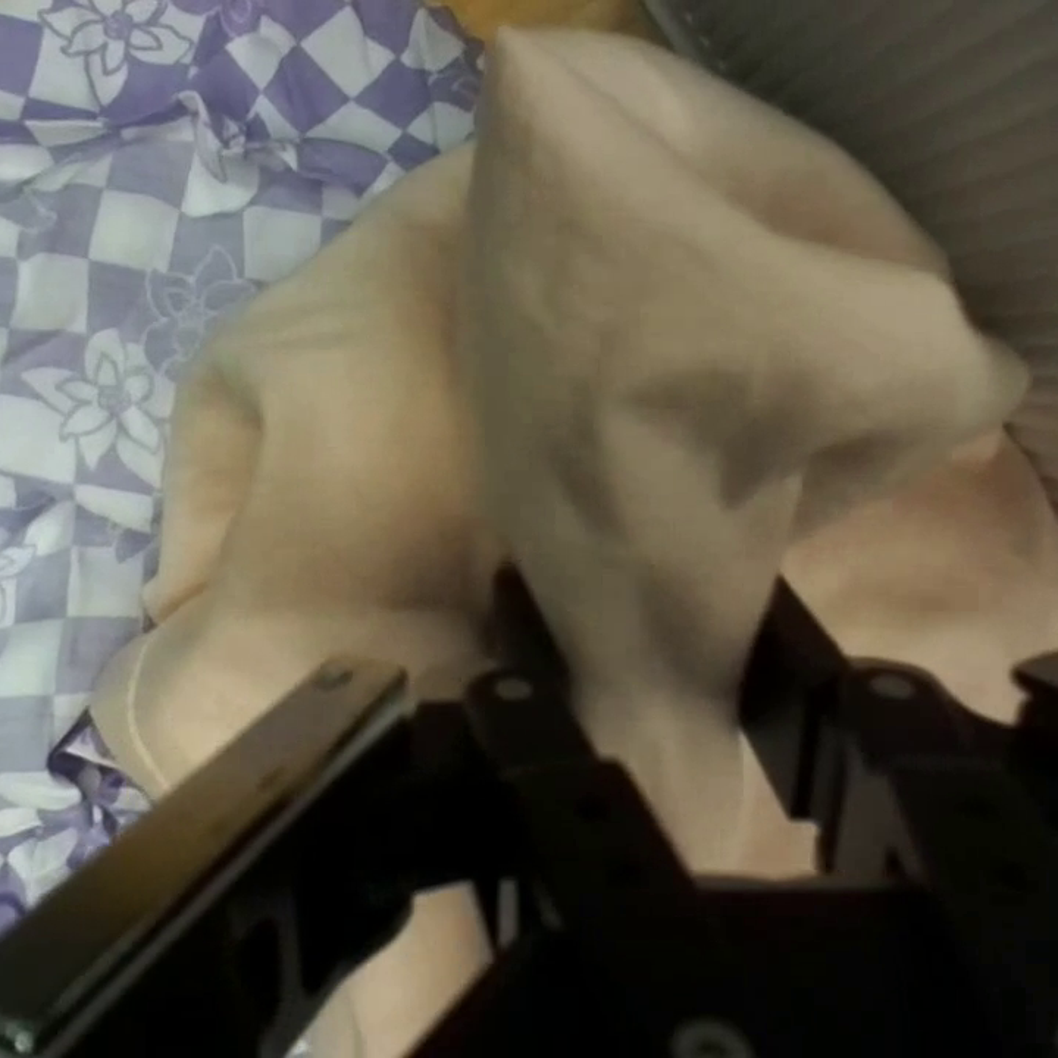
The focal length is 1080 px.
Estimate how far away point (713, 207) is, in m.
0.134
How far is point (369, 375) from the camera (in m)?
0.173
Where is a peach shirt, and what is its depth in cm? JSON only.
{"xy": [343, 487], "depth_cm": 17.3}
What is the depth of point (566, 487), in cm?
14.6
